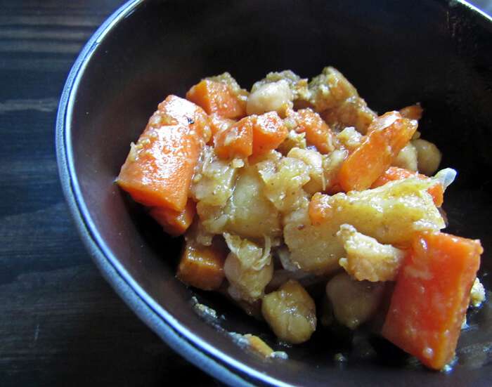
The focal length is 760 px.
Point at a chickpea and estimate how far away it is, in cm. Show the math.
Location: (247, 268)
Opposite edges: (243, 239), (251, 301)
Apparent size = √((251 − 243)² + (301 − 239)²) = 63 px
Actual size ≈ 1.3 cm
Depth = focal length × actual size ÷ apparent size = 760 × 1.3 ÷ 63 = 15.7 cm
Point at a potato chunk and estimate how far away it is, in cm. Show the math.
Location: (361, 213)
Opposite edges: (285, 241), (431, 199)
Apparent size = √((431 − 285)² + (241 − 199)²) = 152 px
Actual size ≈ 3.0 cm
Depth = focal length × actual size ÷ apparent size = 760 × 3.0 ÷ 152 = 15.0 cm
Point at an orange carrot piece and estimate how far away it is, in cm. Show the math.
Location: (433, 297)
Opposite edges: (416, 356), (450, 235)
Apparent size = √((450 − 416)² + (356 − 235)²) = 126 px
Actual size ≈ 2.4 cm
Depth = focal length × actual size ÷ apparent size = 760 × 2.4 ÷ 126 = 14.5 cm
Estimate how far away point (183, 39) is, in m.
0.181
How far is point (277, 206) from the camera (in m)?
0.155
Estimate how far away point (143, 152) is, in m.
0.161
